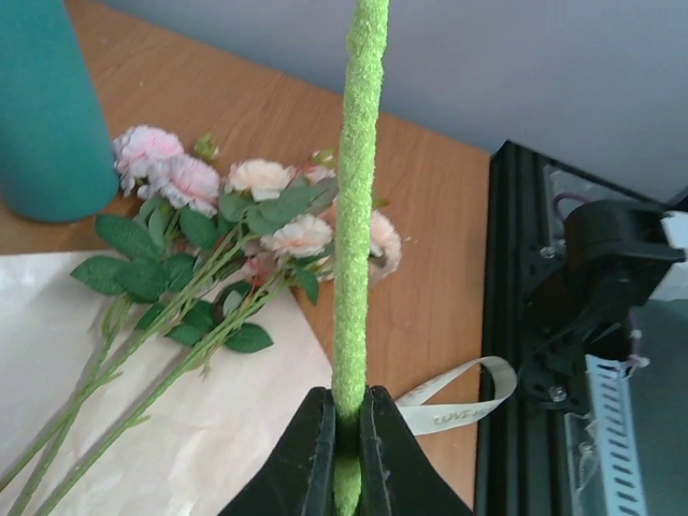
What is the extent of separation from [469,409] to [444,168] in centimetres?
32.9

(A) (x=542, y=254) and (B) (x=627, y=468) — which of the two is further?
(A) (x=542, y=254)

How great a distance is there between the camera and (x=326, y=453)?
0.07 metres

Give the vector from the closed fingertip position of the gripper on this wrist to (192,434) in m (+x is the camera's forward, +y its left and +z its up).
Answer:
(0.206, 0.108, -0.092)

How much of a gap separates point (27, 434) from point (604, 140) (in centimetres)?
73.7

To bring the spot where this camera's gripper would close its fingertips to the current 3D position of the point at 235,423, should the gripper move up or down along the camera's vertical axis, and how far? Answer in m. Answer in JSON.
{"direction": "down", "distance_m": 0.087}

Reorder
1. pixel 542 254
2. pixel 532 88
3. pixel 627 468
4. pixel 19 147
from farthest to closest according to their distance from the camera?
pixel 532 88, pixel 542 254, pixel 627 468, pixel 19 147

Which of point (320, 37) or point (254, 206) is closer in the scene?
point (254, 206)

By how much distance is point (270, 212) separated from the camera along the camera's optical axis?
0.37m

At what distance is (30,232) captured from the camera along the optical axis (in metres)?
0.36

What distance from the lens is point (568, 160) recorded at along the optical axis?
0.64 meters

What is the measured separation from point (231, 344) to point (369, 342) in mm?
123

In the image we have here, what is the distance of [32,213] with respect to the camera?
0.35 meters

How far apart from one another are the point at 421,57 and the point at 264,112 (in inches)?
9.24

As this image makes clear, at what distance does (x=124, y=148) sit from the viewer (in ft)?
1.24

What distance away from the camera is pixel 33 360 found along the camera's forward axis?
0.30 meters

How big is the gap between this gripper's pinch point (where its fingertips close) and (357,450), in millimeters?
12

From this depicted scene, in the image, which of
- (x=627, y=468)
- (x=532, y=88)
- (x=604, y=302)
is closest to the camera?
(x=604, y=302)

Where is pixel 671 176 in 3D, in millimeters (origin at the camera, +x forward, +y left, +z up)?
(622, -495, 123)

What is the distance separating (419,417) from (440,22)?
489 millimetres

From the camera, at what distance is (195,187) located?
37.0 cm

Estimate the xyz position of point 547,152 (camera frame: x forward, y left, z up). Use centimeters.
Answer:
(64.1, -31.8, 16.4)

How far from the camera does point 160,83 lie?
1.724 feet

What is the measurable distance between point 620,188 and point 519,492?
1.688ft

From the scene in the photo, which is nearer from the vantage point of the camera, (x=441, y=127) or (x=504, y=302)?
(x=504, y=302)

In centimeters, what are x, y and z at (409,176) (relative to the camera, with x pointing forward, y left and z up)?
(54.0, -8.8, 10.6)

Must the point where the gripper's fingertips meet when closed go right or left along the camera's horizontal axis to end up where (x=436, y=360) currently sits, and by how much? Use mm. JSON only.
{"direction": "right", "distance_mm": 89}
